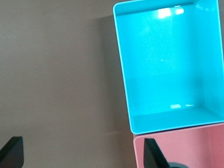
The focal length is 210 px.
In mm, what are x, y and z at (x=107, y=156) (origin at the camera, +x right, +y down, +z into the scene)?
(-16, 216, 633)

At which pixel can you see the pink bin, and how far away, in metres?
(194, 157), 0.639 metres

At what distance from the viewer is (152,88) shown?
60.2cm

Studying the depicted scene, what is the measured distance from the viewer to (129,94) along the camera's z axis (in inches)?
23.71

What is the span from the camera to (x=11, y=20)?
1.814 feet

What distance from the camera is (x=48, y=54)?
1.883 feet

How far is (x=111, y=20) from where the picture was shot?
56.4cm

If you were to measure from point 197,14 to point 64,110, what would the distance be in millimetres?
460

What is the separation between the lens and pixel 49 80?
23.11 inches

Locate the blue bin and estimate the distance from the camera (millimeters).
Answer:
[169,61], 590 millimeters

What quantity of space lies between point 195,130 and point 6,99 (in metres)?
0.564

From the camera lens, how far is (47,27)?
0.561 meters

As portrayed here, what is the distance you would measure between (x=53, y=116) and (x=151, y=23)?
0.391 m

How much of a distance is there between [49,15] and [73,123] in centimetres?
31.9

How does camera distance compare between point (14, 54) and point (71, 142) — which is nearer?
point (14, 54)

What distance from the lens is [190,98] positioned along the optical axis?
0.610 meters

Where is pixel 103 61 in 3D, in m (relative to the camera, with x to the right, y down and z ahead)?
(-0.025, -0.065, 0.583)
